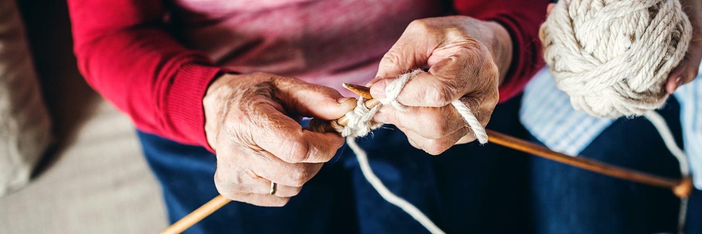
Between the wooden knitting needle at <569, 159> and the spot at pixel <645, 191>, the more distant from the lens is the spot at pixel <645, 191>.
Between the spot at pixel <311, 95> and the spot at pixel <487, 153>, the one lying at greater depth is the spot at pixel <487, 153>.
The spot at pixel <517, 199> lies at roughly 637 mm from the camera.
Between the spot at pixel <311, 95> and the wooden knitting needle at <569, 159>, the distance is 240 mm.
The vector from the spot at pixel <645, 191> to the spot at pixel <487, 153> has a length of 177 mm.
